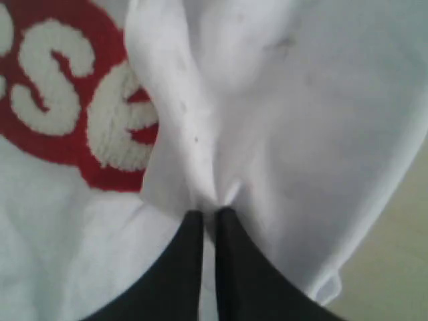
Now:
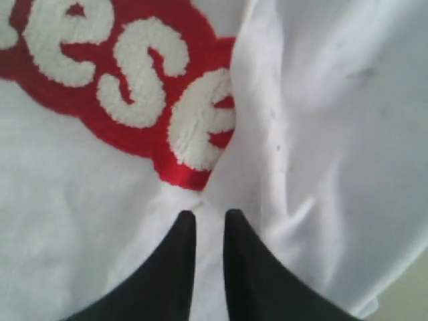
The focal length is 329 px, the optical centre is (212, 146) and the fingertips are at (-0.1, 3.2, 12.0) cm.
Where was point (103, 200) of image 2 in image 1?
[42, 215]
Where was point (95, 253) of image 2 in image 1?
[46, 269]
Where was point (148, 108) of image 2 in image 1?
[64, 114]
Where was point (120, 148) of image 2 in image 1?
[45, 159]
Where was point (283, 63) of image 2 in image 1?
[192, 45]
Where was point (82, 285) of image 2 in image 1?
[41, 304]
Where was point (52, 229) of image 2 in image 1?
[2, 249]
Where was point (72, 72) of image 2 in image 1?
out of view
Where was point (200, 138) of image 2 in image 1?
[120, 137]
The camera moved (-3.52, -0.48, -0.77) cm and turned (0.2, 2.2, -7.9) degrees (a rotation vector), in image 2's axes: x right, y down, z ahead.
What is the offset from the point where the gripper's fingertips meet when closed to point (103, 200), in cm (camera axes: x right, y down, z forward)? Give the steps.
Match in image 1: (42, 215)
Lens distortion: small
Corrected for the turn = (42, 215) rotated by (-0.2, -2.2, 7.9) degrees = (17, 192)
Parallax in x = 17 − 103 = -86 px
Pixels from centre = 17 − 212 = -195 px
Depth = (focal length × move right − pixels from centre × move ahead) / parallax = (329 × (-3.52) − (-195) × (-0.77)) / (-86) = (-1158.08 − 150.15) / (-86) = -1308.23 / (-86) = 15.2 cm
Right of the camera = (x − centre x) × depth / focal length = (103 − 212) × 15.2 / 329 = -5.0 cm
Down from the camera = (y − centre y) × depth / focal length = (200 − 146) × 15.2 / 329 = 2.5 cm
Offset = (right, down, depth) − fingertips = (-5.0, 2.5, 15.2) − (-0.1, 3.2, 12.0) = (-4.9, -0.7, 3.2) cm
Would closing now pinch that exact spot? no
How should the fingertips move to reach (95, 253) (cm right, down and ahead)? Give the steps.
Match in image 1: (46, 269)
Lens distortion: small
Corrected for the turn = (46, 269) rotated by (-0.2, -2.2, 7.9) degrees = (14, 248)
Parallax in x = 14 − 95 = -81 px
Pixels from centre = 14 − 212 = -198 px
Depth = (focal length × move right − pixels from centre × move ahead) / parallax = (329 × (-3.52) − (-198) × (-0.77)) / (-81) = (-1158.08 − 152.46) / (-81) = -1310.54 / (-81) = 16.2 cm
Right of the camera = (x − centre x) × depth / focal length = (95 − 212) × 16.2 / 329 = -5.8 cm
Down from the camera = (y − centre y) × depth / focal length = (253 − 146) × 16.2 / 329 = 5.3 cm
Offset = (right, down, depth) − fingertips = (-5.8, 5.3, 16.2) − (-0.1, 3.2, 12.0) = (-5.7, 2.1, 4.2) cm
Would closing now pinch that exact spot? no
